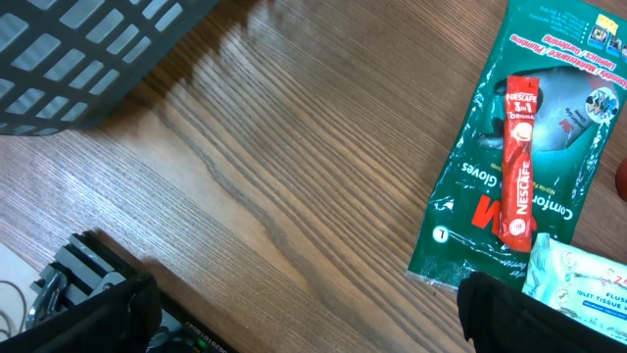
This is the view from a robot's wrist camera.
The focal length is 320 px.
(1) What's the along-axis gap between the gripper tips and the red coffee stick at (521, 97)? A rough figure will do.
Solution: 21 cm
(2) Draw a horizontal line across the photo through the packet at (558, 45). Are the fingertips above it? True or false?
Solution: False
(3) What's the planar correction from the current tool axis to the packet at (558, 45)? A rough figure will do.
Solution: 22 cm to the right and 5 cm up
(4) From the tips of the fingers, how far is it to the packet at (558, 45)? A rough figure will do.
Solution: 33 cm
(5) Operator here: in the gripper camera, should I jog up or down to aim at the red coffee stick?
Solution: Up
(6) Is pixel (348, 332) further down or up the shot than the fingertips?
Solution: Down
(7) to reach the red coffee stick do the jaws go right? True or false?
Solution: True
